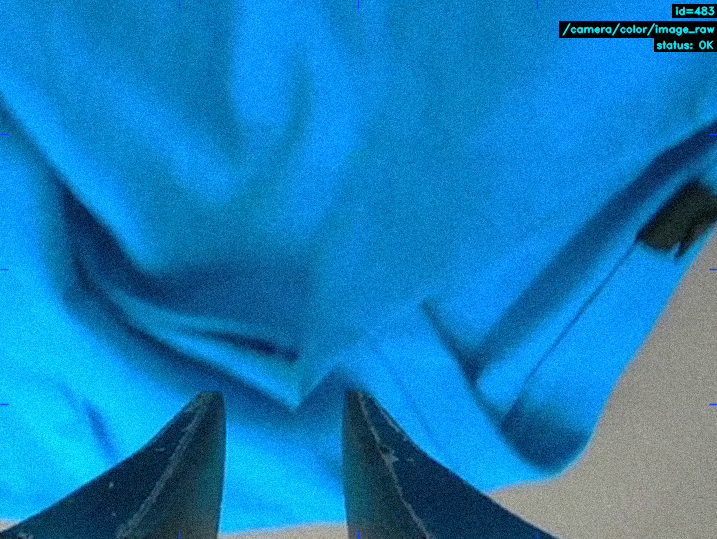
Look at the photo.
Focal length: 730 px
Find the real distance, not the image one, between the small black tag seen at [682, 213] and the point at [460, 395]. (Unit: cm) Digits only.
6.8
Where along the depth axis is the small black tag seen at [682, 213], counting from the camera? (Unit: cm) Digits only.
15.7
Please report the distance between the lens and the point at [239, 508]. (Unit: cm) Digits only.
20.8
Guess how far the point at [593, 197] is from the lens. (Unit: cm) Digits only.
16.8
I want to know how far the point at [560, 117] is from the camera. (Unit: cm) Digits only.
15.5
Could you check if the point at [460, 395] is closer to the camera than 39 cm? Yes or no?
Yes.
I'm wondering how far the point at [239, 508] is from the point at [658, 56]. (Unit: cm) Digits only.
15.7
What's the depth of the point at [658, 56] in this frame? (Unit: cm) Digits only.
14.8
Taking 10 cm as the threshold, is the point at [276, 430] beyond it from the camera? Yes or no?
Yes.
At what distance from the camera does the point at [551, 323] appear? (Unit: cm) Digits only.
17.7
